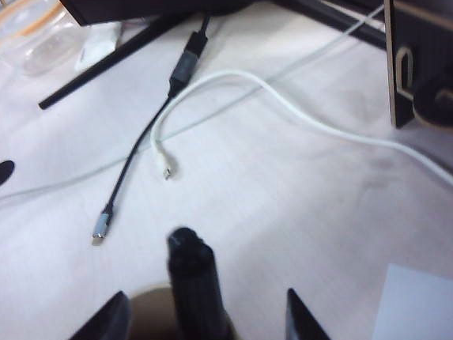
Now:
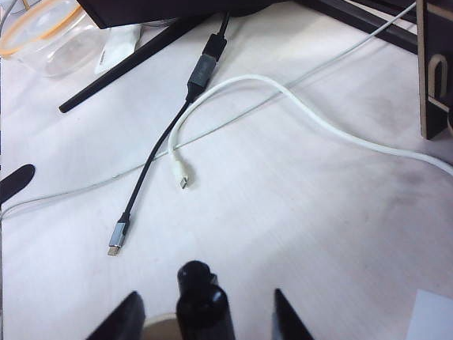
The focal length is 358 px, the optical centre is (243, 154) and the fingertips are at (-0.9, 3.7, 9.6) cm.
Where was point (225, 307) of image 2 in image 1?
[211, 260]
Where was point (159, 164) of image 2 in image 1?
[142, 158]
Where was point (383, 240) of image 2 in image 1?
[357, 221]
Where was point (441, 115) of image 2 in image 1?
[408, 105]
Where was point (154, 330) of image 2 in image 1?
[143, 299]
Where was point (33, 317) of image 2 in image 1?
[15, 308]
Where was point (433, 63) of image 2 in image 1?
[400, 56]
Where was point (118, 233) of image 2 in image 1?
[102, 224]
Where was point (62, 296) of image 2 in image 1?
[45, 287]
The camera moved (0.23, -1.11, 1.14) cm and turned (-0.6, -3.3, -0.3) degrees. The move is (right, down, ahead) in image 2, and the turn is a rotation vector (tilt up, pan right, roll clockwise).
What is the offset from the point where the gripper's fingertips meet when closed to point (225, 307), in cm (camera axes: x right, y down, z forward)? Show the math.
Match in image 1: (211, 260)
Lens distortion: small
With the camera's turn undone = (211, 260) rotated by (0.6, 3.3, 0.3) degrees = (231, 255)
Disparity in y = 255 - 307 = -52 px
Pixels from centre = 255 - 154 = 101 px
Depth = (focal length * move down - pixels from centre * move ahead) / disparity = (358 * (-1.11) - 101 * 1.14) / (-52) = (-397.38 - 115.14) / (-52) = -512.52 / (-52) = 9.9 cm
Right of the camera = (x - centre x) * depth / focal length = (225 - 243) * 9.9 / 358 = -0.5 cm
Down from the camera = (y - centre y) * depth / focal length = (307 - 154) * 9.9 / 358 = 4.2 cm
Offset = (right, down, depth) - fingertips = (-0.5, 4.2, 9.9) - (-0.9, 3.7, 9.6) = (0.4, 0.5, 0.3) cm
Between the fingers? yes
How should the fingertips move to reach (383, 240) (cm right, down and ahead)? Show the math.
Match in image 1: (357, 221)
Lens distortion: small
With the camera's turn undone = (357, 221) rotated by (0.6, 3.3, 0.3) degrees = (380, 219)
Disparity in y = 219 - 240 = -21 px
Pixels from centre = 219 - 154 = 65 px
Depth = (focal length * move down - pixels from centre * move ahead) / disparity = (358 * (-1.11) - 65 * 1.14) / (-21) = (-397.38 - 74.1) / (-21) = -471.48 / (-21) = 22.5 cm
Right of the camera = (x - centre x) * depth / focal length = (383 - 243) * 22.5 / 358 = 8.8 cm
Down from the camera = (y - centre y) * depth / focal length = (240 - 154) * 22.5 / 358 = 5.4 cm
Offset = (right, down, depth) - fingertips = (8.8, 5.4, 22.5) - (-0.9, 3.7, 9.6) = (9.7, 1.7, 12.9) cm
Between the fingers? no
